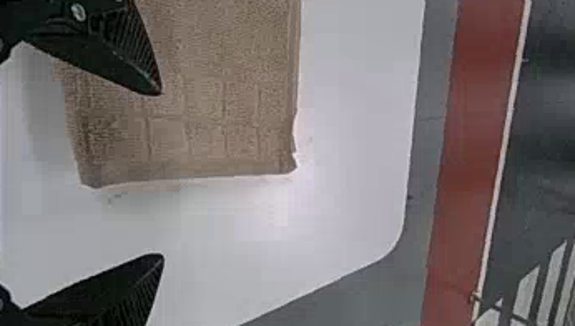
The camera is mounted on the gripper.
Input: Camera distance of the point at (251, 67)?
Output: 0.27 metres.
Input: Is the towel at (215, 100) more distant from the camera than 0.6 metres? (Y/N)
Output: N.
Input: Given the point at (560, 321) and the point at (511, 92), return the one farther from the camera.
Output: The point at (560, 321).
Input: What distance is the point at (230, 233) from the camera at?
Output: 0.30 metres.
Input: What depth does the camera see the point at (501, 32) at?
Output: 2.21 metres.
